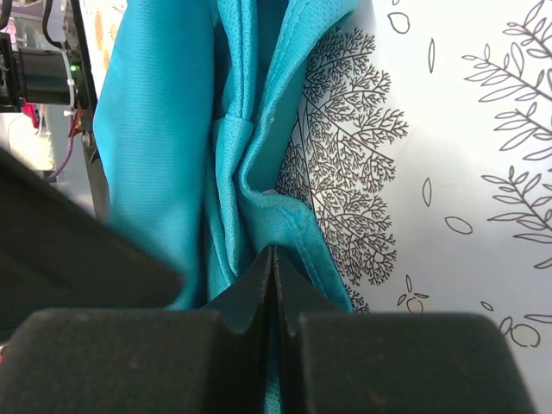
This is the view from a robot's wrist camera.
How far is the fingertip position from the teal cloth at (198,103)?
The gap is 2.7 in.

